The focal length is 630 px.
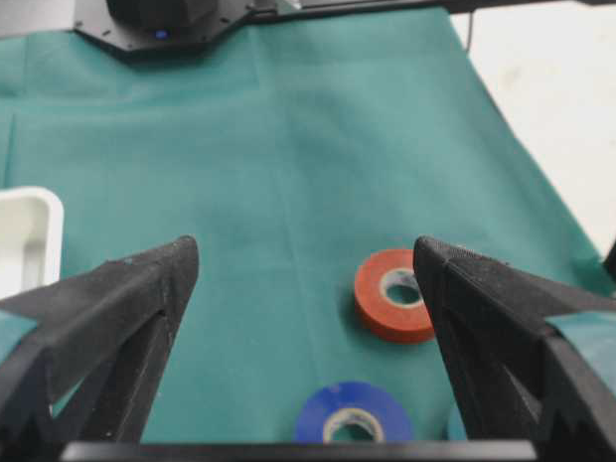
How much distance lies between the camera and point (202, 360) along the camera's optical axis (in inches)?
17.70

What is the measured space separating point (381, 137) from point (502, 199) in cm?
12.9

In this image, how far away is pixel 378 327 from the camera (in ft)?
1.488

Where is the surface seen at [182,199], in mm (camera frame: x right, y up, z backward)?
(-110, 28, -553)

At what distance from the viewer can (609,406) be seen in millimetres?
87

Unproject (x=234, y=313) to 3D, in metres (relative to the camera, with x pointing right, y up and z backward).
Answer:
(-0.055, -0.062, -0.476)

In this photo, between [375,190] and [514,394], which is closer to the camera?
[514,394]

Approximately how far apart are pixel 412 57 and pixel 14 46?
442 millimetres

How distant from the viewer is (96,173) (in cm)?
57.1

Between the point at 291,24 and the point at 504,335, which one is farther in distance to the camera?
the point at 291,24

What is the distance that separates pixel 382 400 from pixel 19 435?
1.130 ft

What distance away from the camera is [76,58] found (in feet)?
2.238

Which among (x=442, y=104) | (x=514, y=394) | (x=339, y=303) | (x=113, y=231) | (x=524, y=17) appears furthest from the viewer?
(x=524, y=17)

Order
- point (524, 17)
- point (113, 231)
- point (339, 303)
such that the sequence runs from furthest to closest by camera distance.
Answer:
1. point (524, 17)
2. point (113, 231)
3. point (339, 303)

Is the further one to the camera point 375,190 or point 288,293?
point 375,190

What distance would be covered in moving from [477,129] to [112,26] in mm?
413

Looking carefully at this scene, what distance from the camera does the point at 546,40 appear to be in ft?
6.971

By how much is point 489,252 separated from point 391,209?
0.291 ft

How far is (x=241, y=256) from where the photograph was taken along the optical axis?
511 millimetres

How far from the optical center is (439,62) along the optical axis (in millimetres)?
690

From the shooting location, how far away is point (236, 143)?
60.0 centimetres

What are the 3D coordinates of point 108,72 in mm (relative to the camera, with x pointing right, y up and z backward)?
(-214, 171, -673)

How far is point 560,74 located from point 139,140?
1754 millimetres
